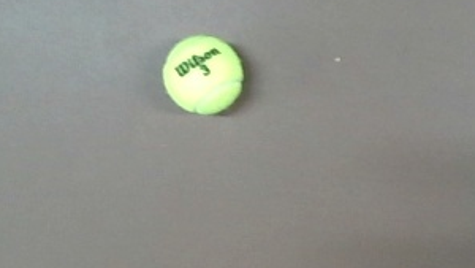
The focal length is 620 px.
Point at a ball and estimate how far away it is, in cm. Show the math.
Position in the image: (205, 72)
Edges: (163, 74), (243, 74)
Apparent size = 243 - 163 = 80 px
Real size ≈ 6.9 cm
Depth = focal length × real size / apparent size = 620 × 6.9 / 80 = 53.5 cm
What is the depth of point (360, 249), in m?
0.605
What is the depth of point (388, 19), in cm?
56.7
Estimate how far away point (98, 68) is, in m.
0.575
